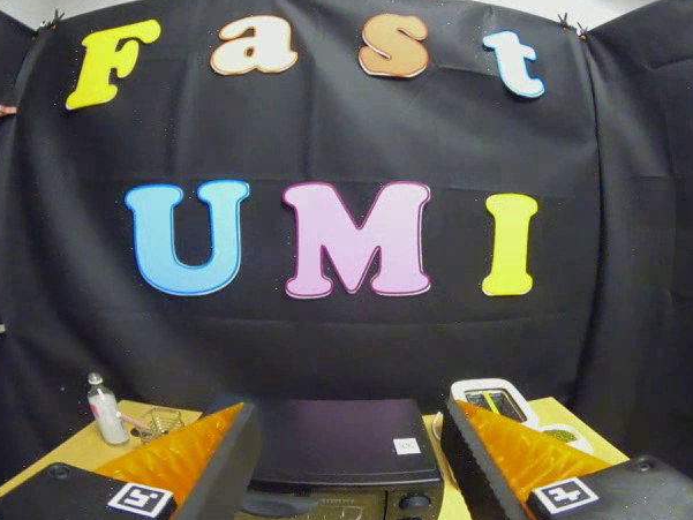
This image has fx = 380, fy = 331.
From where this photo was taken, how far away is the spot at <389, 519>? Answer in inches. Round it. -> 13
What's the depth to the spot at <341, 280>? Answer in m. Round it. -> 0.90
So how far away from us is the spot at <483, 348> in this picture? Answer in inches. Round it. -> 37
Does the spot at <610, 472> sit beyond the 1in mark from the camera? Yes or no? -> Yes
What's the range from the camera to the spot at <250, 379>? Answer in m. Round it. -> 0.88
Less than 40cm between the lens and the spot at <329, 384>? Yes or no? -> No
